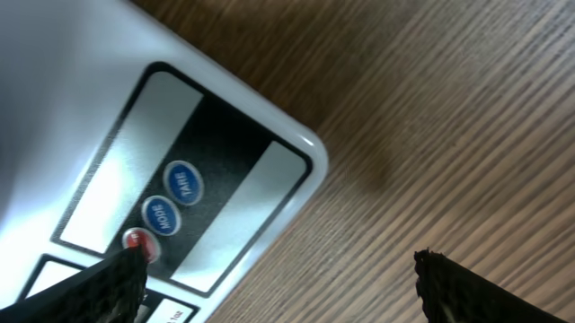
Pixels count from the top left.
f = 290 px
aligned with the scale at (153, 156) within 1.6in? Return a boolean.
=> false
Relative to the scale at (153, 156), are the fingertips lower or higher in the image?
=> lower
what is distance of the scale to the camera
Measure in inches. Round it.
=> 3
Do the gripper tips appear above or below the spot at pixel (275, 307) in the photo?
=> above
